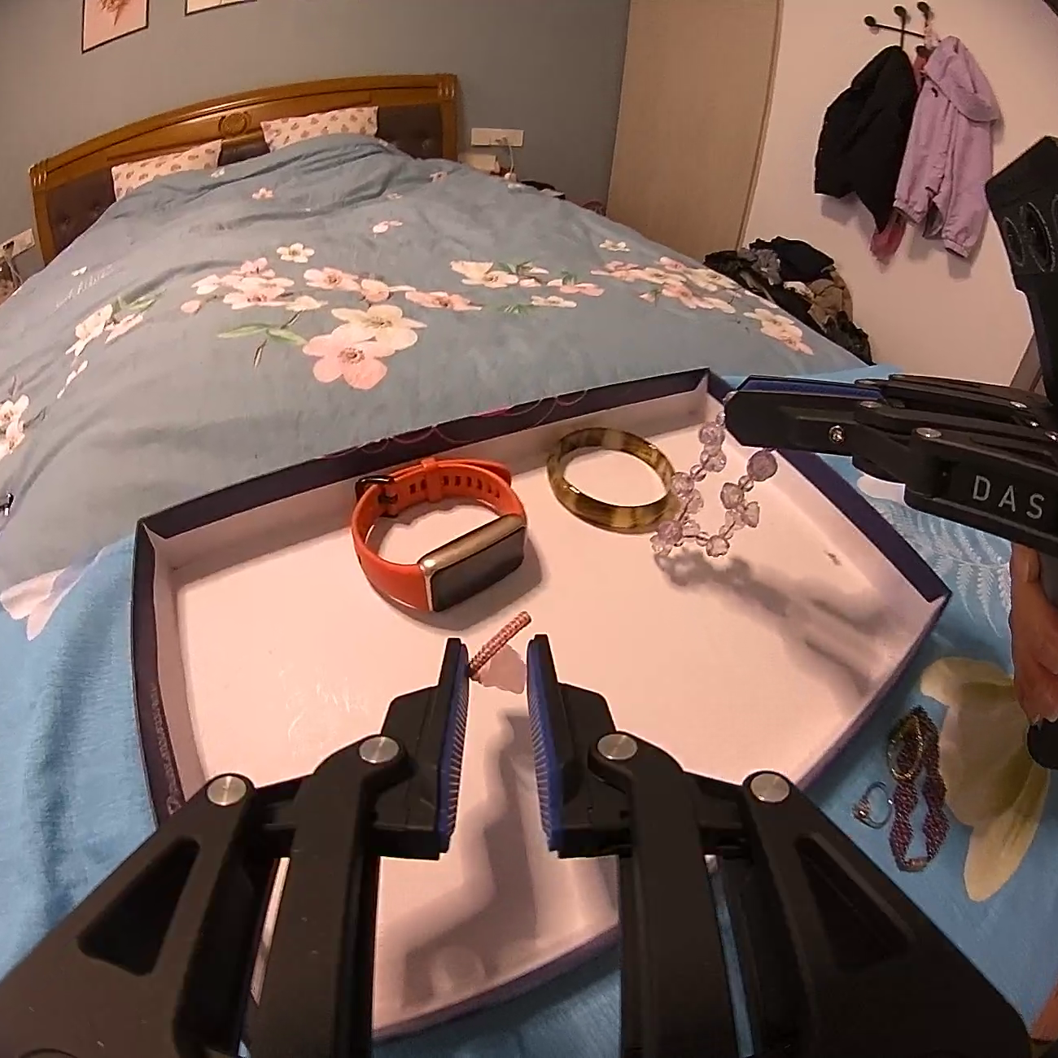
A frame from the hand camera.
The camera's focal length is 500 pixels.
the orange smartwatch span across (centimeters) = 6.4
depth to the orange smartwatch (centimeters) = 17.1
